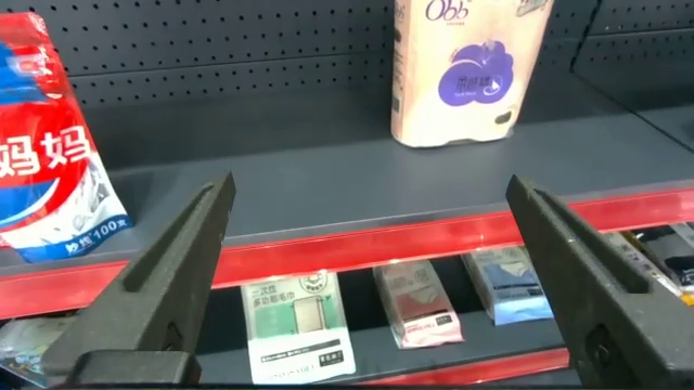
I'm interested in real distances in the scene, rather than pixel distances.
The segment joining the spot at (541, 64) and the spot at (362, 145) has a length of 37.7cm.
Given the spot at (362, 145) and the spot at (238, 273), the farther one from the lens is the spot at (362, 145).
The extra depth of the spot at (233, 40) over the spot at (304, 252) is 17.0cm.
